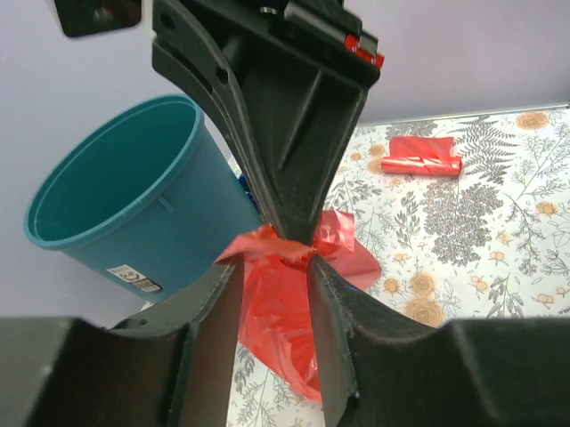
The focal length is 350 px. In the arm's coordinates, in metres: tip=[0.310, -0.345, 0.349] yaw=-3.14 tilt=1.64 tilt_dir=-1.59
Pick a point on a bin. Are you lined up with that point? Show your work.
Bin: at (117, 187)
Where the gripper would land if lowered straight down: below the picture
Offset right in the picture: about -0.312 m
Offset up in the picture: about 0.298 m
Picture right, in the arm's axes = (cos(yaw), sin(yaw)) = (cos(-3.14), sin(-3.14)) = (-1.000, -0.002)
Picture up, in the arm's axes = (-sin(yaw), cos(yaw)) = (0.002, -1.000)
Move = offset right * picture right + offset up * picture up = -0.312 * (-1.000, -0.002) + 0.298 * (0.002, -1.000) = (0.313, -0.297) m
Goal = tip + move = (0.310, -0.345) + (0.313, -0.297) = (0.623, -0.642) m
Distance to move = sqrt(0.313^2 + (-0.297)^2) = 0.431 m
Lined up (within 0.02 m)? 0.431 >= 0.02, so no
